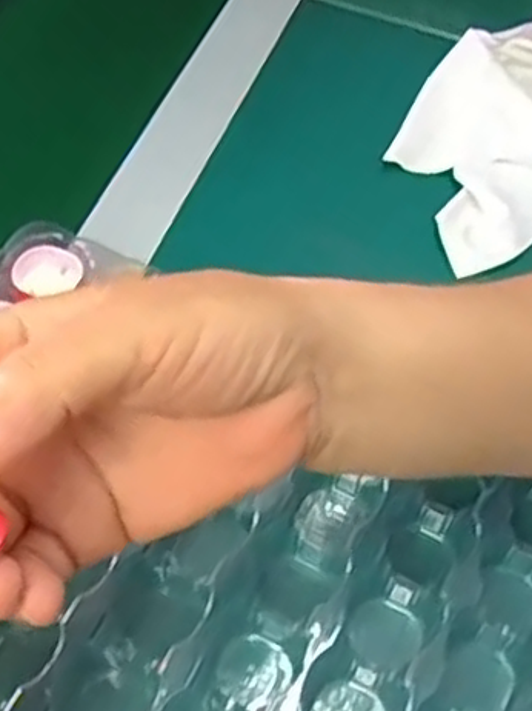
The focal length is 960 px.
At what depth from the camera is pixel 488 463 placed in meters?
0.341

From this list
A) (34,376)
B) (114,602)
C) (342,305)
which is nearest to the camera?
(34,376)

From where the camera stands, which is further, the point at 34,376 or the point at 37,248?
the point at 37,248

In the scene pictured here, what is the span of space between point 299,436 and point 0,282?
0.195 meters

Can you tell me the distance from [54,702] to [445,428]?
0.551 ft

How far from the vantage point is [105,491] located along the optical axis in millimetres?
285

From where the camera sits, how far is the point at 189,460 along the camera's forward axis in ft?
0.931

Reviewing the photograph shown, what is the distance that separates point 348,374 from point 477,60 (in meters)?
0.317

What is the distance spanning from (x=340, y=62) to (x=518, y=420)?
0.308 metres

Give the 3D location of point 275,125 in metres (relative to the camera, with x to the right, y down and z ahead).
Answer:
(0.006, -0.131, 0.546)

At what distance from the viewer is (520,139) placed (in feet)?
1.698

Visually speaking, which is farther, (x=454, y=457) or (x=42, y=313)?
(x=454, y=457)

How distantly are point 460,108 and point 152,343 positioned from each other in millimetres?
327

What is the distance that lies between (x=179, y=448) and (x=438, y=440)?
0.095 meters

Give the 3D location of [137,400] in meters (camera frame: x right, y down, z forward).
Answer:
(-0.034, 0.012, 0.256)

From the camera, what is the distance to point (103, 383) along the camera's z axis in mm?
239

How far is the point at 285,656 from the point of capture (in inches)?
14.98

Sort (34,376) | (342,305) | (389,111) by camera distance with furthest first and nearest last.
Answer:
(389,111), (342,305), (34,376)

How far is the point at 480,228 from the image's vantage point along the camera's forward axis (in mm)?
499

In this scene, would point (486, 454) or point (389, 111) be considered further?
point (389, 111)

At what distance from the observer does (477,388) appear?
32.0cm

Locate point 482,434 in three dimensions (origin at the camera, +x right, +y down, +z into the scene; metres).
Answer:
(0.076, 0.028, 0.331)

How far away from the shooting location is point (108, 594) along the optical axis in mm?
361
